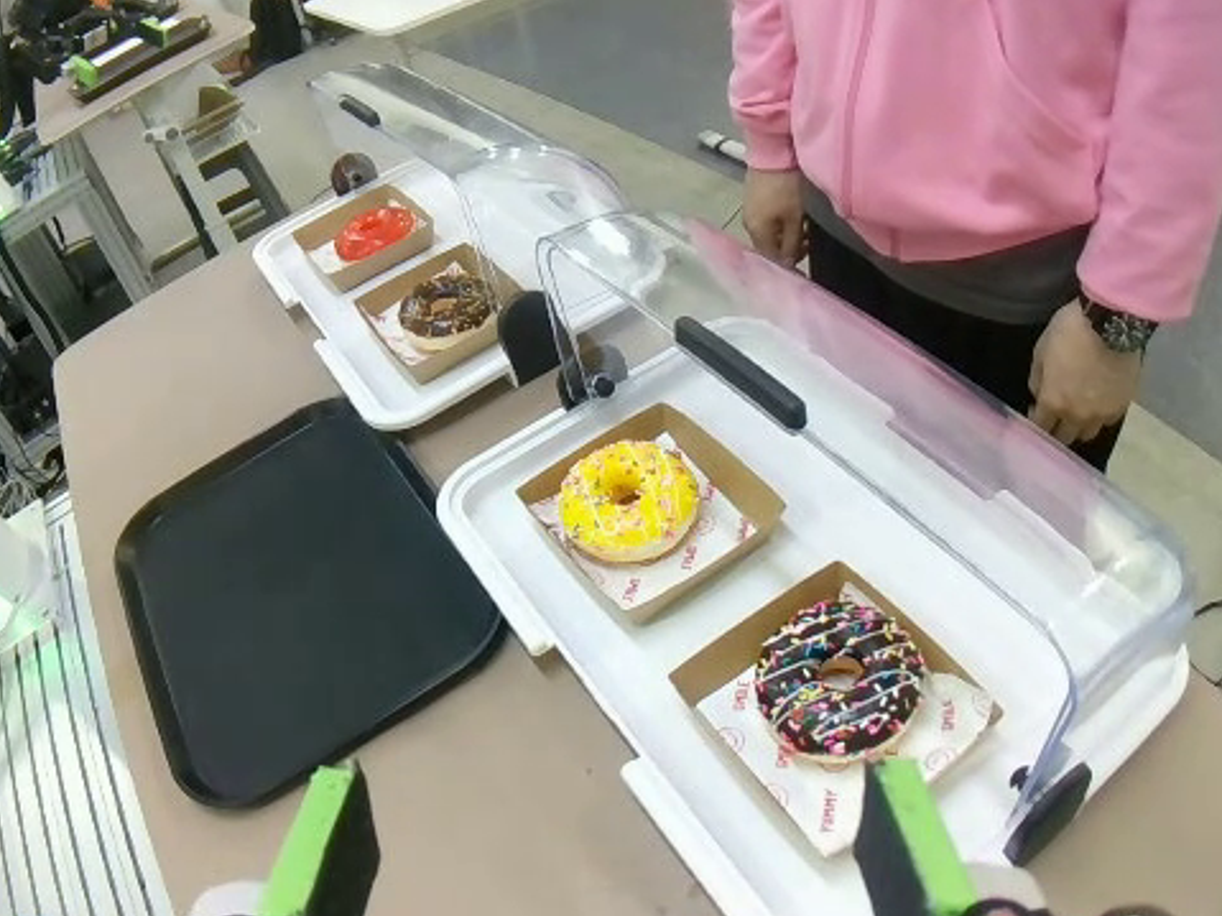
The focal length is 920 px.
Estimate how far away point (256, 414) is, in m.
0.831
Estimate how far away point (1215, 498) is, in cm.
140.4
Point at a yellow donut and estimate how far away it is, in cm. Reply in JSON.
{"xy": [626, 503], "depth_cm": 61.6}
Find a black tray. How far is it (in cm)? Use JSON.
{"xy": [304, 600], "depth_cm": 66.2}
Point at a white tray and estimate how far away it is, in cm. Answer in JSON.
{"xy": [797, 901], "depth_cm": 43.2}
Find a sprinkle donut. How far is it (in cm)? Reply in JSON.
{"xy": [843, 669], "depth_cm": 47.7}
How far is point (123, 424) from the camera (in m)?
0.883
